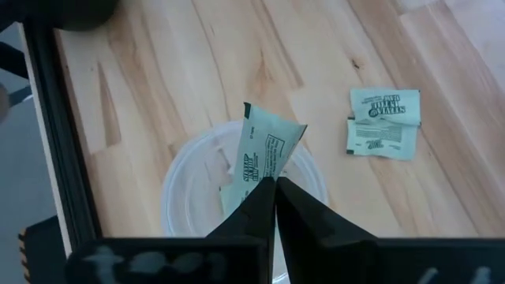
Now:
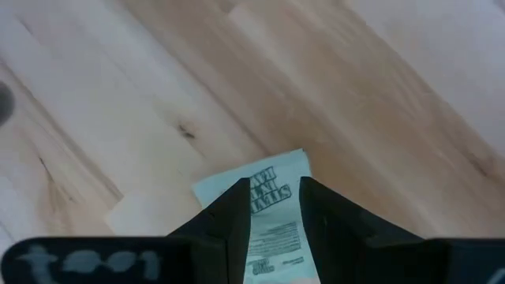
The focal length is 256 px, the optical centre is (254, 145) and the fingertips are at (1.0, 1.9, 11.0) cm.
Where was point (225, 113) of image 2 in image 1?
[380, 61]
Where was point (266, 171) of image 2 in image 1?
[394, 96]
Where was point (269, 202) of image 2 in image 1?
[391, 112]
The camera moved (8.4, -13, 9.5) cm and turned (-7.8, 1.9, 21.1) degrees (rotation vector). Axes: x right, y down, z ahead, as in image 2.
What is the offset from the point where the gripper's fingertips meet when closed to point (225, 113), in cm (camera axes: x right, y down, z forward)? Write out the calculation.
Same point in image 1: (380, 61)
Lens distortion: small
Corrected for the turn = (380, 61) rotated by (7.8, -1.9, -21.1) degrees = (331, -19)
Disparity in y = -19 - 113 = -132 px
Pixels from centre = -19 - 145 = -164 px
Depth = (focal length * move down - pixels from centre * move ahead) / disparity = (256 * (-13) - (-164) * 9.5) / (-132) = (-3328 - (-1558)) / (-132) = -1770 / (-132) = 13.4 cm
Right of the camera = (x - centre x) * depth / focal length = (225 - 254) * 13.4 / 256 = -1.5 cm
Down from the camera = (y - centre y) * depth / focal length = (113 - 145) * 13.4 / 256 = -1.7 cm
Offset = (right, down, depth) - fingertips = (-1.5, -1.7, 13.4) - (1.0, 1.9, 11.0) = (-2.5, -3.6, 2.4) cm
Between the fingers? no
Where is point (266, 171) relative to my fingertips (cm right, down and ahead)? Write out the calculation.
Same point in image 1: (394, 96)
Lens distortion: small
Corrected for the turn = (394, 96) rotated by (7.8, -1.9, -21.1) degrees = (356, 13)
Disparity in y = 13 - 171 = -158 px
Pixels from centre = 13 - 145 = -132 px
Depth = (focal length * move down - pixels from centre * move ahead) / disparity = (256 * (-13) - (-132) * 9.5) / (-158) = (-3328 - (-1254)) / (-158) = -2074 / (-158) = 13.1 cm
Right of the camera = (x - centre x) * depth / focal length = (266 - 254) * 13.1 / 256 = 0.6 cm
Down from the camera = (y - centre y) * depth / focal length = (171 - 145) * 13.1 / 256 = 1.3 cm
Offset = (right, down, depth) - fingertips = (0.6, 1.3, 13.1) - (1.0, 1.9, 11.0) = (-0.4, -0.6, 2.1) cm
Between the fingers? no
